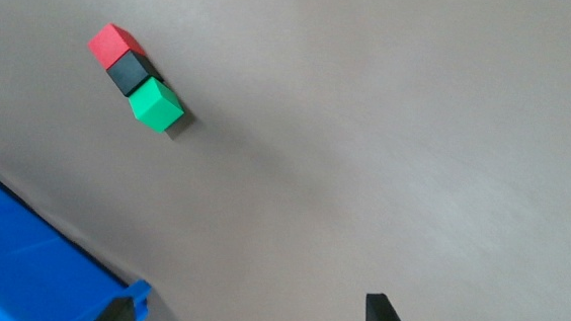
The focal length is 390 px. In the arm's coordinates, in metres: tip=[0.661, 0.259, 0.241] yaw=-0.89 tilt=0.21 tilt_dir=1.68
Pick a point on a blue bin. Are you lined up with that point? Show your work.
Blue bin: pixel (27, 293)
Spot straight below the gripper: (304, 215)
Offset right in the image ≈ -0.224 m
Offset up in the image ≈ -0.051 m
Image right, in the arm's axes = (cos(yaw), sin(yaw)) = (cos(-0.89), sin(-0.89)) = (0.629, -0.777)
Image up, in the arm's axes = (-sin(yaw), cos(yaw)) = (0.777, 0.629)
Move = offset right * image right + offset up * image up = -0.224 * (0.629, -0.777) + (-0.051) * (0.777, 0.629) = (-0.181, 0.142) m
New position = tip + move = (0.661, 0.259) + (-0.181, 0.142) = (0.480, 0.401) m
Length of the move = sqrt((-0.181)^2 + 0.142^2) = 0.230 m
Lined up (within 0.02 m)? 0.230 >= 0.02, so no
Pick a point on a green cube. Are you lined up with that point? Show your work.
Green cube: pixel (156, 106)
Spot straight below the gripper: (304, 215)
Offset right in the image ≈ -0.138 m
Offset up in the image ≈ 0.111 m
Image right, in the arm's axes = (cos(yaw), sin(yaw)) = (cos(-0.89), sin(-0.89)) = (0.629, -0.777)
Image up, in the arm's axes = (-sin(yaw), cos(yaw)) = (0.777, 0.629)
Move = offset right * image right + offset up * image up = -0.138 * (0.629, -0.777) + 0.111 * (0.777, 0.629) = (-0.001, 0.177) m
New position = tip + move = (0.661, 0.259) + (-0.001, 0.177) = (0.660, 0.436) m
Length of the move = sqrt((-0.001)^2 + 0.177^2) = 0.177 m
Lined up (within 0.02 m)? 0.177 >= 0.02, so no
